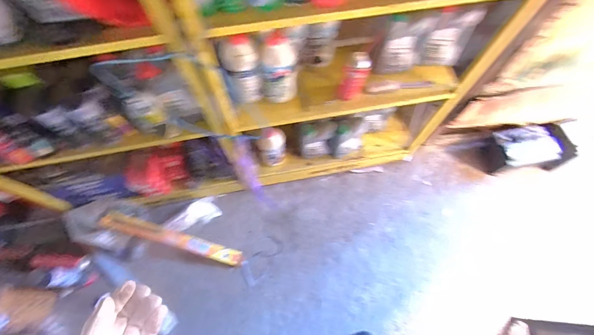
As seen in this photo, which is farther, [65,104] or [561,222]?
[561,222]

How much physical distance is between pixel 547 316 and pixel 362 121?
100.8 cm

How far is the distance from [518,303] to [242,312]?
1.144m

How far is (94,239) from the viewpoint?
3.999ft

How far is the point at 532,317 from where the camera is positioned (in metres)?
1.173

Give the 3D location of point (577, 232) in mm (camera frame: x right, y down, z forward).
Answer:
(1018, 237, 1101)

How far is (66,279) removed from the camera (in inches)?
45.76

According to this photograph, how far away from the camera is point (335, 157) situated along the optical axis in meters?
1.335

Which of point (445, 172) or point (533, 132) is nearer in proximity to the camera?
point (533, 132)

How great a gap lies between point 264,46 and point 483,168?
3.720ft

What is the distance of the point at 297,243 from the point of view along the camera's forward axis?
53.86 inches

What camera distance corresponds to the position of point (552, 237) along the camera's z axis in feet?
3.827

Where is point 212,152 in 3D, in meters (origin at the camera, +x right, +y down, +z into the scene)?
(-0.347, -0.061, 1.243)

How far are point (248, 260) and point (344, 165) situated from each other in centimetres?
61.2

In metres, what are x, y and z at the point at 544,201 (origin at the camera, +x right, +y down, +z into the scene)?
(1.014, 0.141, 1.244)

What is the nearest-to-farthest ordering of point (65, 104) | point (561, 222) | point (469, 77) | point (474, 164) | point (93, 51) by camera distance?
point (93, 51)
point (65, 104)
point (469, 77)
point (561, 222)
point (474, 164)

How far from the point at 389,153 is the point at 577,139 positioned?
82.9 cm

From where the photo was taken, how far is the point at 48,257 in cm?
140.9

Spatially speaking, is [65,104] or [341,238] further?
[341,238]

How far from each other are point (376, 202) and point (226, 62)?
35.77 inches

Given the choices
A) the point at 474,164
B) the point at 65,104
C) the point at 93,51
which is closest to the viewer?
the point at 93,51

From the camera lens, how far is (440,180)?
1.431 meters

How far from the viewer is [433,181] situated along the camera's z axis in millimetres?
1423
